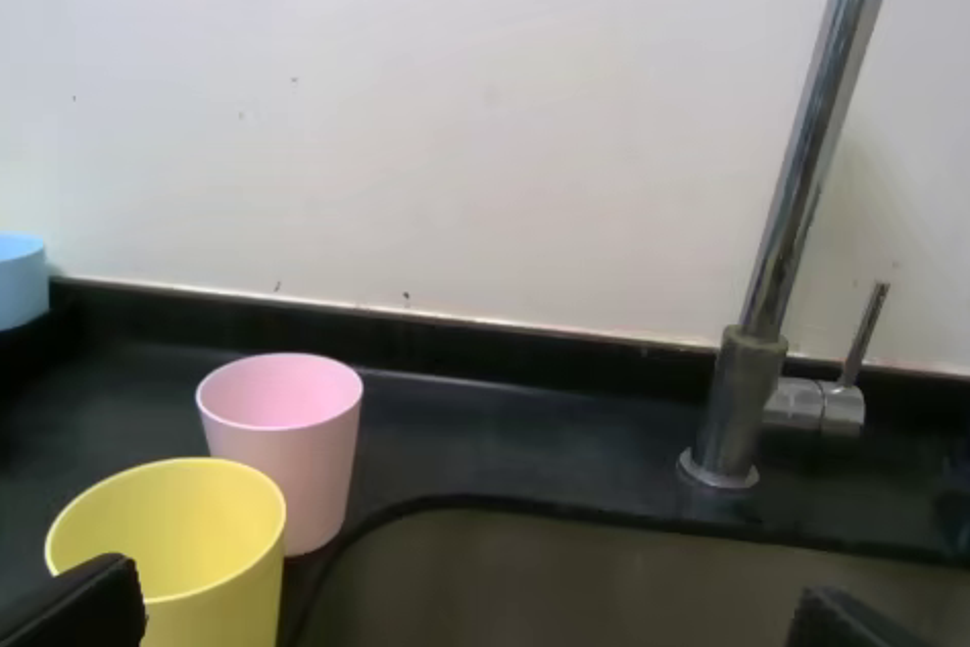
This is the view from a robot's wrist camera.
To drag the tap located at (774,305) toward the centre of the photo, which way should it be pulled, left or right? left
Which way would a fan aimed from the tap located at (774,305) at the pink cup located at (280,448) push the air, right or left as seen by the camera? left
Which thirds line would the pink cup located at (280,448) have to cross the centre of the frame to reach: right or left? right
